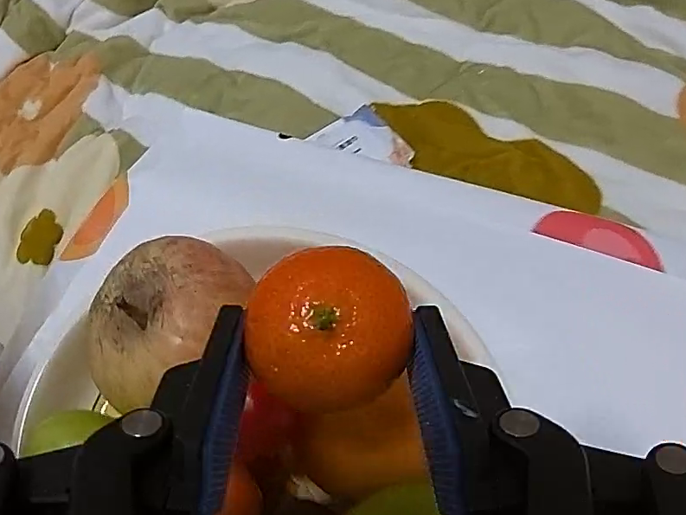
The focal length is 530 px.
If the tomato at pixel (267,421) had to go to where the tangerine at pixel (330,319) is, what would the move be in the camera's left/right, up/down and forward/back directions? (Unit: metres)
Right: 0.018 meters, then up: 0.044 meters, then back: 0.045 meters.
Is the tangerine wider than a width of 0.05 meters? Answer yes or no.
No.
